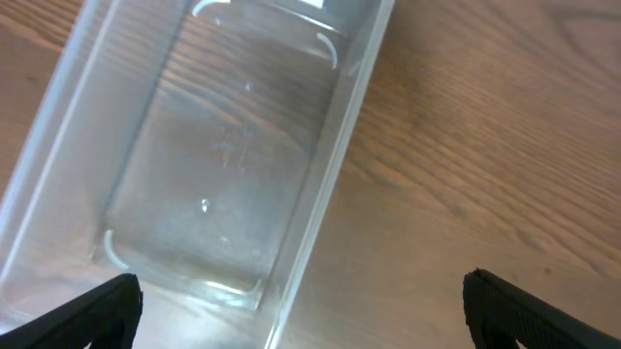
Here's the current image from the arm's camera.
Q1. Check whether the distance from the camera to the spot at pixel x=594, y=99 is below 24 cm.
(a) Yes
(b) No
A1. (b)

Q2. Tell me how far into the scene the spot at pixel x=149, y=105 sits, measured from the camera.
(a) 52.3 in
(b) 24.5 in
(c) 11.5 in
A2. (c)

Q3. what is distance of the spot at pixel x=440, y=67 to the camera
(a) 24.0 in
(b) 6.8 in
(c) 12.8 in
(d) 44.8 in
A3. (c)

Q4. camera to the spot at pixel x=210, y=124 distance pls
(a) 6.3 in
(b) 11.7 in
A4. (b)

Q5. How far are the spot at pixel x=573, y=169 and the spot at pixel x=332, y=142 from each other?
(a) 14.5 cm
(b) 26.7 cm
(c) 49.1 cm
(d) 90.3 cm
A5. (b)

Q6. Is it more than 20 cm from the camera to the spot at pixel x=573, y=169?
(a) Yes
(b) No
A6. (a)

